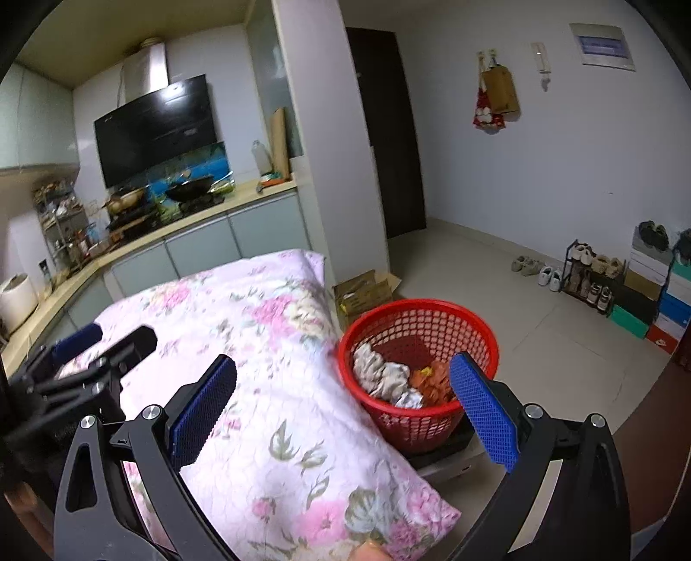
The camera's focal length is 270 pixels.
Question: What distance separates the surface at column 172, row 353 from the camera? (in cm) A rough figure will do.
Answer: 37

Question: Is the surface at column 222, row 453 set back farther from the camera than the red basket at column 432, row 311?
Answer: no

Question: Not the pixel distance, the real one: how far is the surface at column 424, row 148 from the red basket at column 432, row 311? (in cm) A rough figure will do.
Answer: 227

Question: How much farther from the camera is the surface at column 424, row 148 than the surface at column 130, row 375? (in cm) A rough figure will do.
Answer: 183

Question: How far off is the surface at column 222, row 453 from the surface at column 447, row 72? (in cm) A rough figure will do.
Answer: 243

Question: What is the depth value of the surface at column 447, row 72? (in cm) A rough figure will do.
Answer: 149

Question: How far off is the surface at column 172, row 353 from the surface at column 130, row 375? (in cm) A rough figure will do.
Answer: 10

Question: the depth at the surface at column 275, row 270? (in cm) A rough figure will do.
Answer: 57

